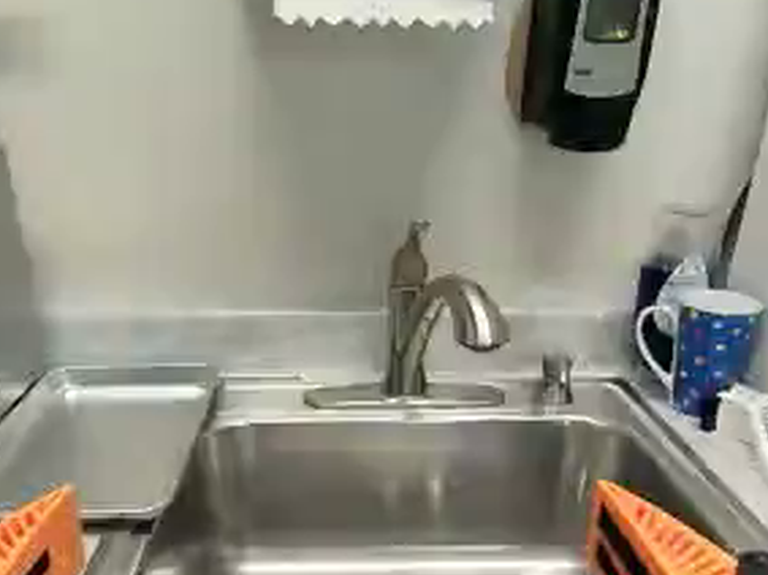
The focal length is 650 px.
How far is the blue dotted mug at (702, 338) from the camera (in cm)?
75.3
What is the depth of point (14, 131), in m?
0.810
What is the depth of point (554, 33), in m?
0.701
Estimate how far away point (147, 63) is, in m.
0.779
